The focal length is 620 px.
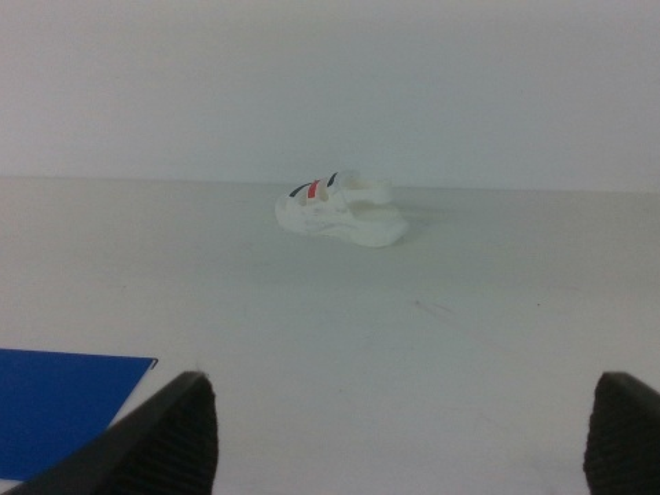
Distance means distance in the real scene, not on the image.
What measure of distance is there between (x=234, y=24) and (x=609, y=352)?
443 mm

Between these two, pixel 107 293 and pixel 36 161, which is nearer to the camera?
pixel 107 293

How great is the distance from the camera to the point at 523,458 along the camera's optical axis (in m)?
0.311

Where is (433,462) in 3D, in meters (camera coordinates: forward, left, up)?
(0.312, -0.053, -0.109)

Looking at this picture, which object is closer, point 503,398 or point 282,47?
point 503,398

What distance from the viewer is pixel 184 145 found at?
2.190ft

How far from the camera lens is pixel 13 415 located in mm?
367

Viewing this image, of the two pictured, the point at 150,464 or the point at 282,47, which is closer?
the point at 150,464

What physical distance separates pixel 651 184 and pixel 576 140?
0.293 ft

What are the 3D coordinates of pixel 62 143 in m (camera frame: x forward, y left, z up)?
(0.687, 0.286, 0.111)

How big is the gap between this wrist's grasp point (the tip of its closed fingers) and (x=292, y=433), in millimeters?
234

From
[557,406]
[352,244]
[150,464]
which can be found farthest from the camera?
[352,244]

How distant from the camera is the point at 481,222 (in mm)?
570

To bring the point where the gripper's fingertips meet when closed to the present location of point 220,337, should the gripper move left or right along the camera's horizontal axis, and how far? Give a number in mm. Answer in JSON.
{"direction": "left", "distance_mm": 88}

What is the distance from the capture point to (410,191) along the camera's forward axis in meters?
0.648

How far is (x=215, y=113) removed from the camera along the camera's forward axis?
0.646 metres

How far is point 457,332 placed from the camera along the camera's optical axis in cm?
41.4

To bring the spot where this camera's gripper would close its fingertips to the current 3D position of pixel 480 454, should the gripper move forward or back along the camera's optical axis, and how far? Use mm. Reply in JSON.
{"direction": "forward", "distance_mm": 197}

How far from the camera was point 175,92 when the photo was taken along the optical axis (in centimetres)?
64.2

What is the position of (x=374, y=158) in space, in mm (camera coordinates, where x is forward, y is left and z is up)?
(642, -46, 92)

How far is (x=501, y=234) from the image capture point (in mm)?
546

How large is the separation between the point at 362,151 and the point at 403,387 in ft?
1.080

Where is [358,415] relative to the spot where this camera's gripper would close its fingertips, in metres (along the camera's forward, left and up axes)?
(0.229, -0.002, -0.062)

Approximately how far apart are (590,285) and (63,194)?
21.63 inches

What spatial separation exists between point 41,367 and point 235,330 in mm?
122

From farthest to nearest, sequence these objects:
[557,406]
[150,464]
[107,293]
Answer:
[107,293], [557,406], [150,464]

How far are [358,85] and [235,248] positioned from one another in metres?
0.202
